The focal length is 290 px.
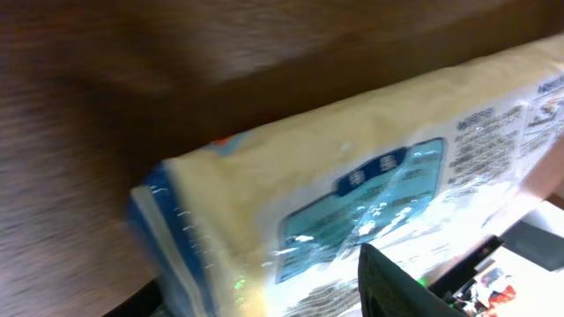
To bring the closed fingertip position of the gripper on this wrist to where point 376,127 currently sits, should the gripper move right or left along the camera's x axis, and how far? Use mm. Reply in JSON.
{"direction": "right", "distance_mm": 26}

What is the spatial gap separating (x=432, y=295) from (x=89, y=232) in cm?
8.2

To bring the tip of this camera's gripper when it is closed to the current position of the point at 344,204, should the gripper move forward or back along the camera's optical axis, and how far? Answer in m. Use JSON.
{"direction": "back", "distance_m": 0.017}

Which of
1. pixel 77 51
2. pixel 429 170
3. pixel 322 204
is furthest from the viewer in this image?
pixel 429 170

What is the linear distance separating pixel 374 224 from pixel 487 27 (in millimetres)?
95

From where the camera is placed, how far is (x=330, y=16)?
0.073 m

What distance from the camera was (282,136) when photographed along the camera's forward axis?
0.069m

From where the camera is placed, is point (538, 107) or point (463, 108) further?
point (538, 107)

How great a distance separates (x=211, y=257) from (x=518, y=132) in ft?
0.445

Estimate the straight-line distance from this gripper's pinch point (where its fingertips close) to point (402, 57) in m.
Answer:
0.080

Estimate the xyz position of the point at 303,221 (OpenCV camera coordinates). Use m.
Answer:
(0.005, 0.016, 0.072)

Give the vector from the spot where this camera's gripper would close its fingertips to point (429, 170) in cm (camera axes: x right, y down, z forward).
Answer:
(5.0, -3.0, 0.1)

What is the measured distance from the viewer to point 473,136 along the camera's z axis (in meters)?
0.101

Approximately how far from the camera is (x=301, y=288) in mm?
95

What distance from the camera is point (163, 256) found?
64 millimetres

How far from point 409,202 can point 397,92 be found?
0.040 meters

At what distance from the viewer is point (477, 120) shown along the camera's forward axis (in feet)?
0.315

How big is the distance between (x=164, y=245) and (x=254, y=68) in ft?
0.150

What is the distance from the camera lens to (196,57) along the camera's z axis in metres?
0.061

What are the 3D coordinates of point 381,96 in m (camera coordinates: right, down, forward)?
(0.028, -0.018, 0.082)

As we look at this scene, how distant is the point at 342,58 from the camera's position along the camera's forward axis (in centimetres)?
8.3

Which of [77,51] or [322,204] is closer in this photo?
[77,51]

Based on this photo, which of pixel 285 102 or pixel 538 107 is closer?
pixel 285 102

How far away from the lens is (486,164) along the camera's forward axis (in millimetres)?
124

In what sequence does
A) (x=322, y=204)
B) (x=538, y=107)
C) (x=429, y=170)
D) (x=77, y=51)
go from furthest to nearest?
(x=538, y=107), (x=429, y=170), (x=322, y=204), (x=77, y=51)

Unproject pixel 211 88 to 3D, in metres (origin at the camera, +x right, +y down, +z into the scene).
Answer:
(-0.017, -0.016, 0.067)
